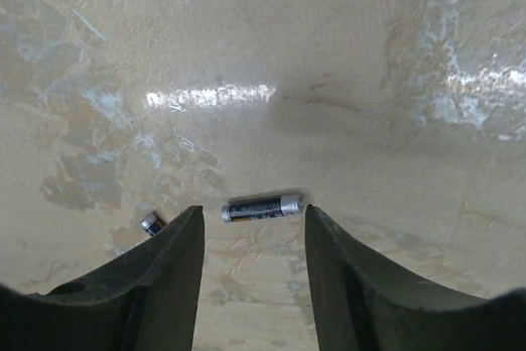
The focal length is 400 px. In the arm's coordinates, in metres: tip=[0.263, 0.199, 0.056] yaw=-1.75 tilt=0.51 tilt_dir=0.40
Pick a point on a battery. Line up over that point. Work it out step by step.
Battery: pixel (280, 206)
Going straight down, the gripper lands at: (285, 162)
Error right in the picture ≈ -0.001 m
Error up in the picture ≈ -0.023 m
Picture right, in the arm's axes = (cos(yaw), sin(yaw)) = (cos(-1.75), sin(-1.75)) = (-0.178, -0.984)
Picture up, in the arm's axes = (-sin(yaw), cos(yaw)) = (0.984, -0.178)
Move = error right × picture right + error up × picture up = -0.001 × (-0.178, -0.984) + (-0.023) × (0.984, -0.178) = (-0.022, 0.005) m
New position = tip + move = (0.263, 0.199) + (-0.022, 0.005) = (0.241, 0.204) m
Distance to move = √((-0.022)² + 0.005²) = 0.023 m
Lined up to begin with (within 0.02 m)? 0.023 ≥ 0.02, so no
